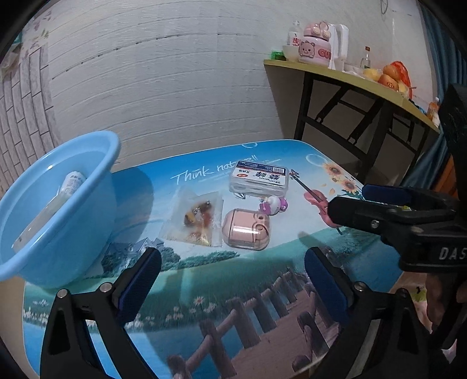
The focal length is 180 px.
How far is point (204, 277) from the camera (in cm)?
15.4
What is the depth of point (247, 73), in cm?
61.0
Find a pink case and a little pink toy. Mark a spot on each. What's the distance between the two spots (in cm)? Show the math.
Pink case: pixel (245, 229), depth ≈ 16.7 cm
Little pink toy: pixel (273, 204), depth ≈ 20.2 cm
Gap in the image plane ≈ 4.1 cm
Depth gap = 20.2 - 16.7 = 3.5 cm
Total distance = sqrt(gap in the image plane^2 + depth gap^2) = sqrt(4.1^2 + 3.5^2) = 5.4 cm
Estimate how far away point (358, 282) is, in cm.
6.3
